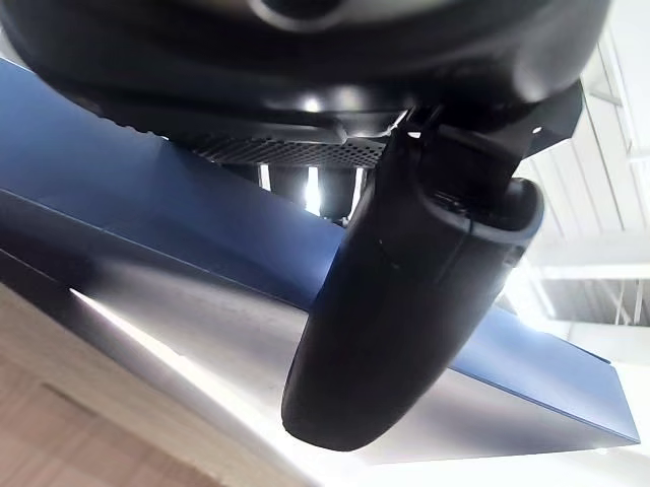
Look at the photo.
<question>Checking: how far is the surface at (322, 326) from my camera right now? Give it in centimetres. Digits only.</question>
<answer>6.1</answer>
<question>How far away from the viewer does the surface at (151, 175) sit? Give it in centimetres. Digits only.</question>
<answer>8.2</answer>
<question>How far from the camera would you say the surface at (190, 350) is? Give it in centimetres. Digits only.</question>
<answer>12.5</answer>
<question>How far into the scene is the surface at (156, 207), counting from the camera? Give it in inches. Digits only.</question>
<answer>3.1</answer>
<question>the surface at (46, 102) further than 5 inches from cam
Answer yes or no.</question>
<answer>No</answer>
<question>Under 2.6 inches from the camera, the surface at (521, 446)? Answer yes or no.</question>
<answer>No</answer>
